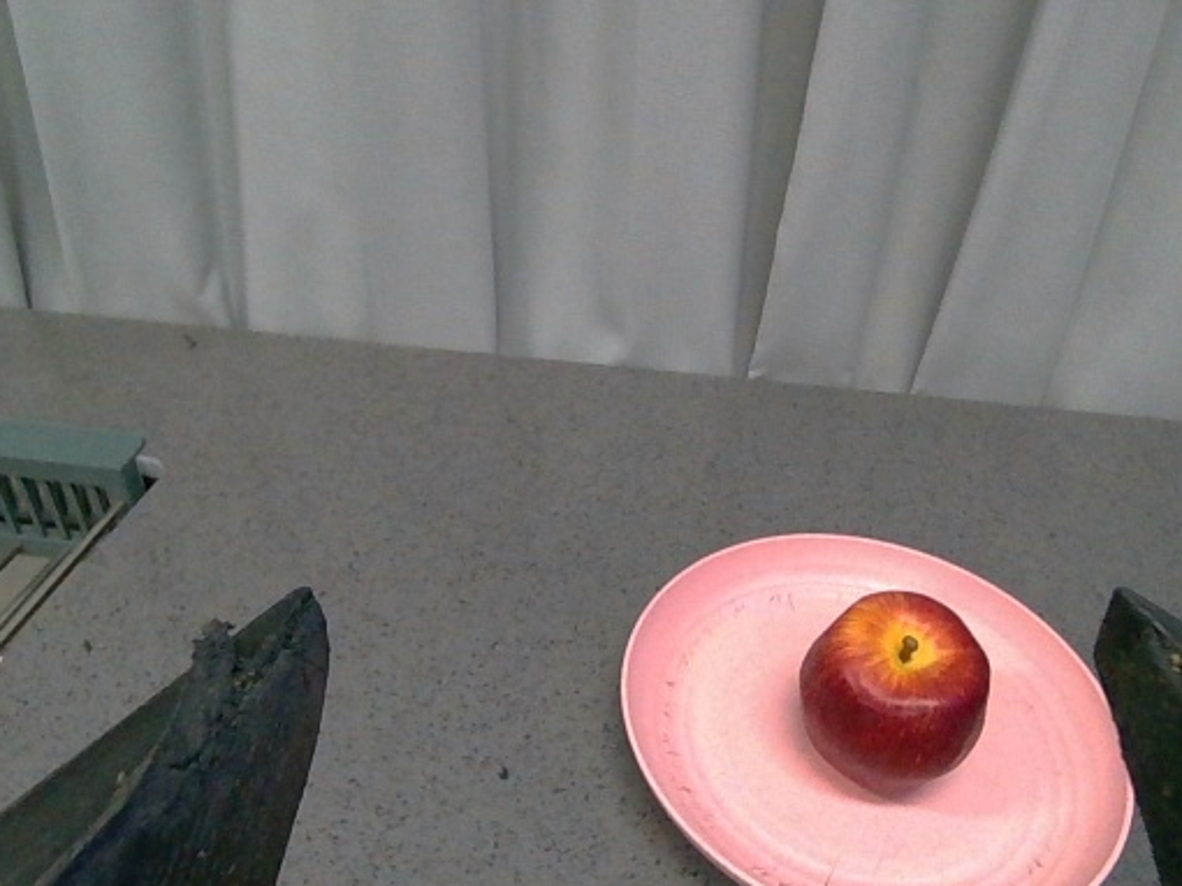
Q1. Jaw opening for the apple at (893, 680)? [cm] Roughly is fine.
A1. Best guess: 8 centimetres.

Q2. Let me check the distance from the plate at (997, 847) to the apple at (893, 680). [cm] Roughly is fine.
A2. Around 9 centimetres, point to point.

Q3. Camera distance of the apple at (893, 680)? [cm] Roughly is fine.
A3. The apple at (893, 680) sits about 38 centimetres away.

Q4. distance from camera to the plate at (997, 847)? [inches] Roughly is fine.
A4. Looks like 15 inches.

